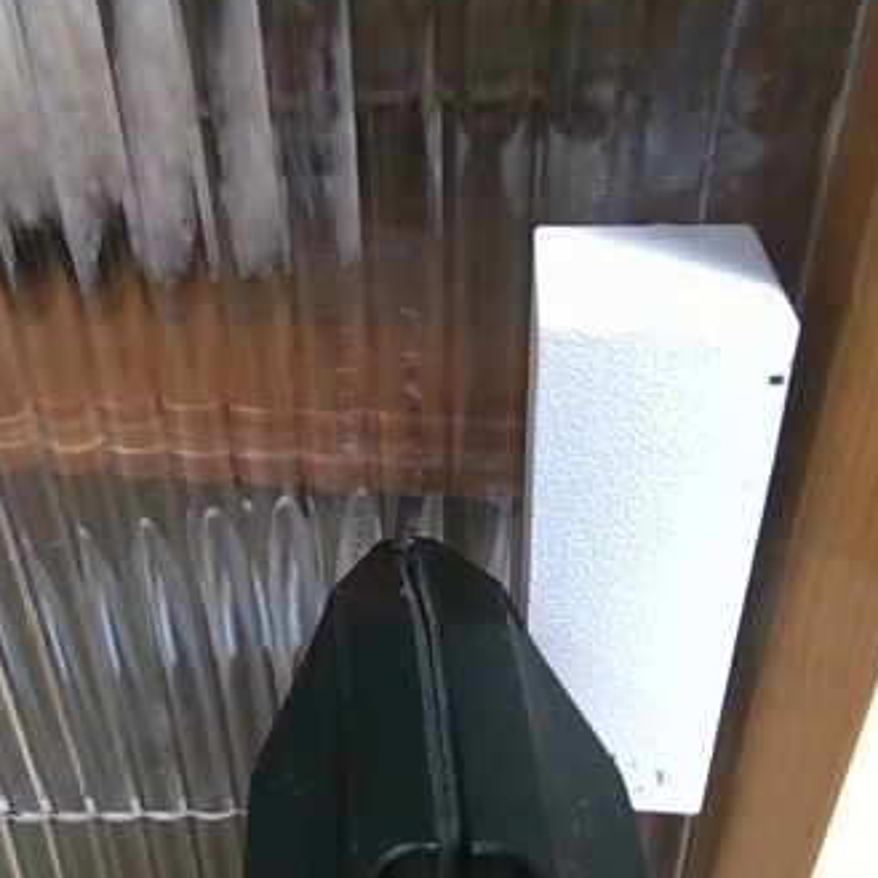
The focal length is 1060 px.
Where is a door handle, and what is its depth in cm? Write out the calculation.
Pixel: (655, 505)
Edge pixels: (526, 516), (761, 523)
Span in pixels = √((761 − 526)² + (523 − 516)²) = 235 px
Actual span ≈ 1.9 cm
Distance = focal length × actual span ÷ span in pixels = 1060 × 1.9 ÷ 235 = 8.6 cm
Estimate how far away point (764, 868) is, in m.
0.114
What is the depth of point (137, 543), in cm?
11.1
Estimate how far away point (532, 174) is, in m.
0.087
